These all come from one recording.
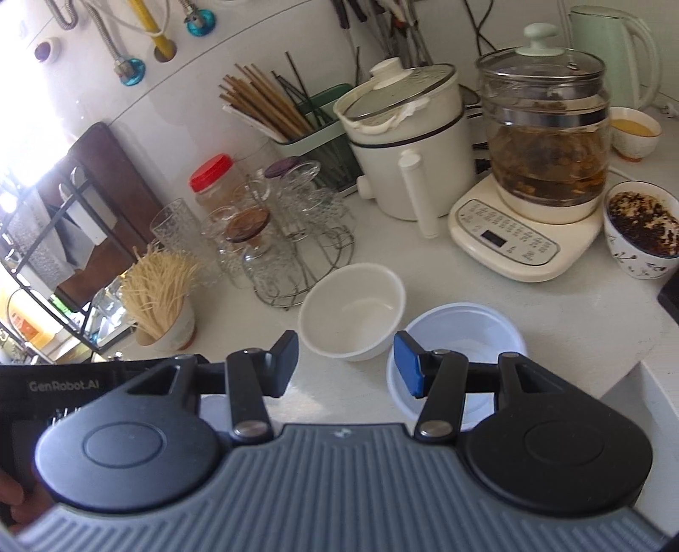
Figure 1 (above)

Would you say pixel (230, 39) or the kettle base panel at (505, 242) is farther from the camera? Of the pair pixel (230, 39) and the kettle base panel at (505, 242), the one farther out is pixel (230, 39).
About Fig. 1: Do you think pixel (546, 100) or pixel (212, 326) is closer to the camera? Between pixel (546, 100) and pixel (212, 326), the one more in the foreground is pixel (546, 100).
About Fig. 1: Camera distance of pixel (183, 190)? The estimated depth of pixel (183, 190) from the camera is 22.7 inches.
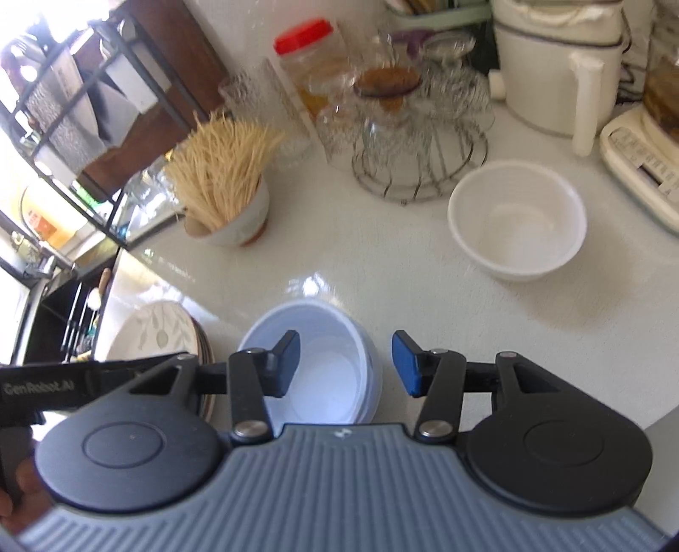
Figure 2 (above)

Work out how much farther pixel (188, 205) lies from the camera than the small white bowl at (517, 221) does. The front-to-back separation from the small white bowl at (517, 221) back to pixel (188, 205) is 3.5 inches.
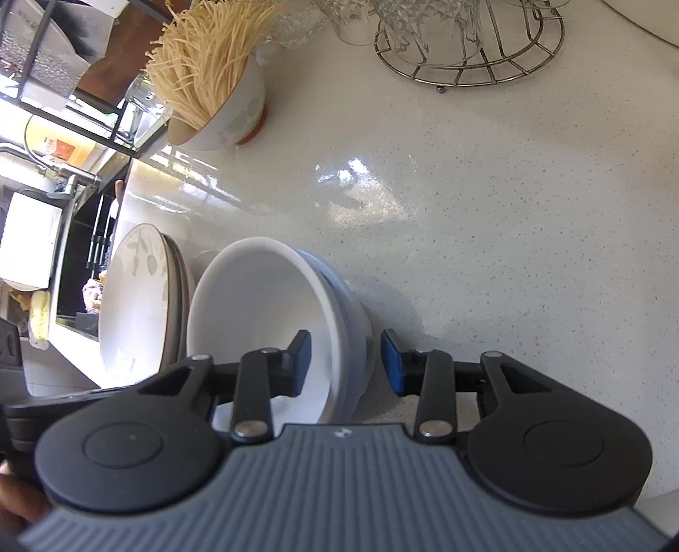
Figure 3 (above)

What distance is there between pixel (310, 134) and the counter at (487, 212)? Measured point to point, pixel (310, 134) and the counter at (487, 212) are 6.4 inches apart.
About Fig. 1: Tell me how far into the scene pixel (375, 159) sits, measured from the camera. Pixel (375, 159) lies at roughly 15.2 inches from the camera.
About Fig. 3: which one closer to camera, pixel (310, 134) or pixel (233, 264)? Weighing pixel (310, 134) against pixel (233, 264) for camera distance, the nearer is pixel (233, 264).
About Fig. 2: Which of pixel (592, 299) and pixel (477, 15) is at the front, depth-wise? Pixel (592, 299) and pixel (477, 15) differ in depth, and the closer of them is pixel (592, 299).
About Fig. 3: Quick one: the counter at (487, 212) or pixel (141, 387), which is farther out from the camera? Between pixel (141, 387) and the counter at (487, 212), the more distant from the lens is the counter at (487, 212).
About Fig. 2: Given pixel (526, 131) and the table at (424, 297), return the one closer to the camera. Out of pixel (526, 131) and the table at (424, 297), closest to the camera is the table at (424, 297).
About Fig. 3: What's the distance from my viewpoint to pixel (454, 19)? From the lens, pixel (454, 19) is about 5.3 inches away.
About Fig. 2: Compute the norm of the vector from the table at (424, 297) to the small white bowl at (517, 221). Straight-line distance, the table at (424, 297) to the small white bowl at (517, 221): 4.7 inches.
